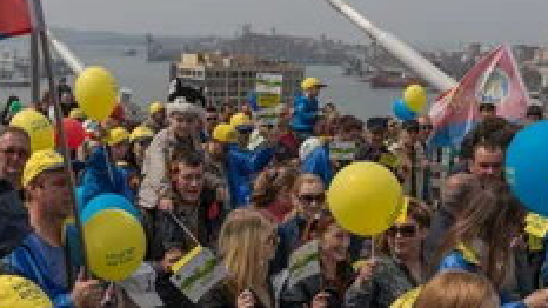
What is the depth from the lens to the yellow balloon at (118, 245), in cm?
412.5
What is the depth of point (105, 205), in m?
4.480
